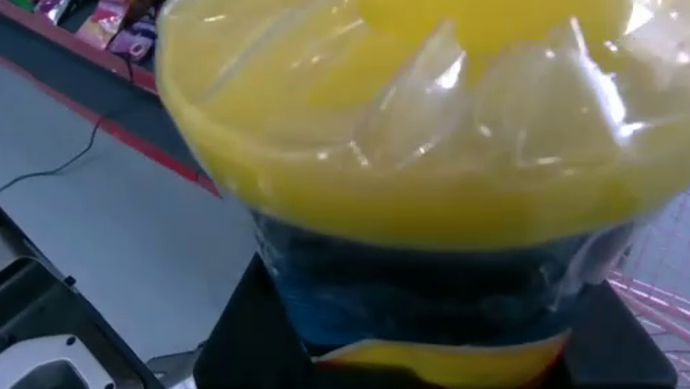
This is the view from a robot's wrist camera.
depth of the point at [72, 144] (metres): 1.58
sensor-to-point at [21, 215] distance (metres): 1.51
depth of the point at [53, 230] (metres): 1.46
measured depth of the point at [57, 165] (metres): 1.56
